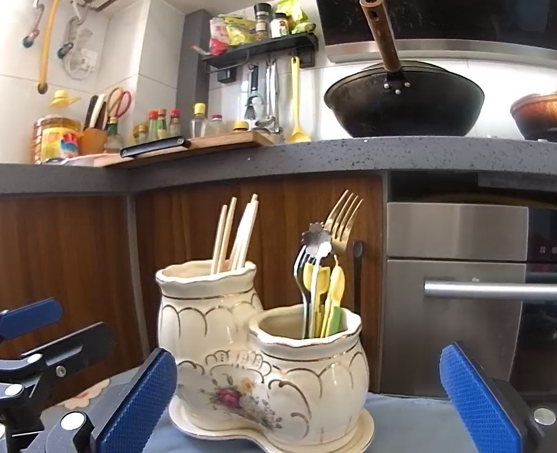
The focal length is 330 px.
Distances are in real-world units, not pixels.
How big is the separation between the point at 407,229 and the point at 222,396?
317 mm

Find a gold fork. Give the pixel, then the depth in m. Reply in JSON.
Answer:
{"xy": [344, 217], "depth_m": 0.302}

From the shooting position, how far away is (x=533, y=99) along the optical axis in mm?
523

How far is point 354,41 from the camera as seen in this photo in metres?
0.90

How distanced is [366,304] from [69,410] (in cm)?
40.9

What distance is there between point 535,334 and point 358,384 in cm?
34.1

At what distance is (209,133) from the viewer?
1.03 metres

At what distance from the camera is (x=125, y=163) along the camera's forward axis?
52.5cm

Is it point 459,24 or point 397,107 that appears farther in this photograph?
point 459,24

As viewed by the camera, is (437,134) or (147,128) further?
(147,128)

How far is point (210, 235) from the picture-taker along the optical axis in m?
0.55

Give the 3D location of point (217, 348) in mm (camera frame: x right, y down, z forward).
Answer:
(-45, 86, 223)

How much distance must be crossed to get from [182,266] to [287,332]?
0.372 ft

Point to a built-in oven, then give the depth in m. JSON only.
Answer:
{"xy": [544, 289], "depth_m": 0.305}

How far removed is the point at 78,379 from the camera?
0.46 metres

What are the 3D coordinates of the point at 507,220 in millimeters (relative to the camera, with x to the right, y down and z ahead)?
(301, -15, 360)

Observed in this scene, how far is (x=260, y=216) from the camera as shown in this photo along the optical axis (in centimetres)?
50.5

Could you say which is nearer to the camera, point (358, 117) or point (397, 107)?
point (397, 107)

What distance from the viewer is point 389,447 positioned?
217 millimetres
